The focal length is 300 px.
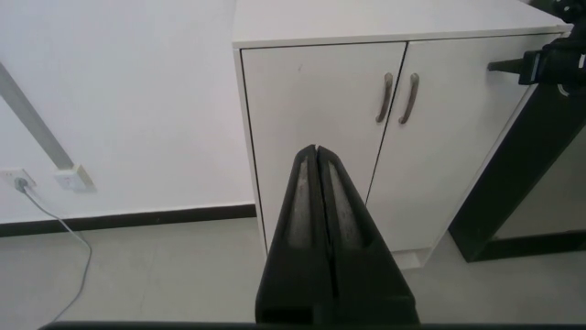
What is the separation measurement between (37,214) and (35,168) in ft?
0.825

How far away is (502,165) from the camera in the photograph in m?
0.831

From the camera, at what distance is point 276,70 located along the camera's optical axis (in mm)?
457

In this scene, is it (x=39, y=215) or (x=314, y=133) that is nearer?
(x=314, y=133)

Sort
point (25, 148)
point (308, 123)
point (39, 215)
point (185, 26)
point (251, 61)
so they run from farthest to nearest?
point (39, 215)
point (25, 148)
point (185, 26)
point (308, 123)
point (251, 61)

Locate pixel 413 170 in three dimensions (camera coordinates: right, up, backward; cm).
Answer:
(27.3, -0.3, -67.1)

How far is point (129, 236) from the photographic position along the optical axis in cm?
113.1

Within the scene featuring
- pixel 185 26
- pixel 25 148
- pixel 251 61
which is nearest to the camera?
pixel 251 61

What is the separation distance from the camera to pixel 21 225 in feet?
3.629

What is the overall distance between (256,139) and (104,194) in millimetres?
770

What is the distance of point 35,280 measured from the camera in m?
1.018

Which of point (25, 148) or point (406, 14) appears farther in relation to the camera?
point (25, 148)

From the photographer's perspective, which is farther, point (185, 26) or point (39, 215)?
point (39, 215)

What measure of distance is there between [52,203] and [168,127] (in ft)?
1.830

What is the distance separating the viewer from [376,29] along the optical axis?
45.0 centimetres

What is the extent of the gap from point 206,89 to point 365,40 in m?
0.487

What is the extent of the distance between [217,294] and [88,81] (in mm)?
726

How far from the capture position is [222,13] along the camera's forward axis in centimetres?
67.2

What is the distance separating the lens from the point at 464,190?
73.8 centimetres

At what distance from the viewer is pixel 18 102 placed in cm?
76.4

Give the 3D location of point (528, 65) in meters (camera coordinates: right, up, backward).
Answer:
(0.334, 0.145, -0.418)

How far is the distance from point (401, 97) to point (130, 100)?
0.681 meters

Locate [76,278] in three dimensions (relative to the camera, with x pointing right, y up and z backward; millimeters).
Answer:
(-736, -374, -1023)
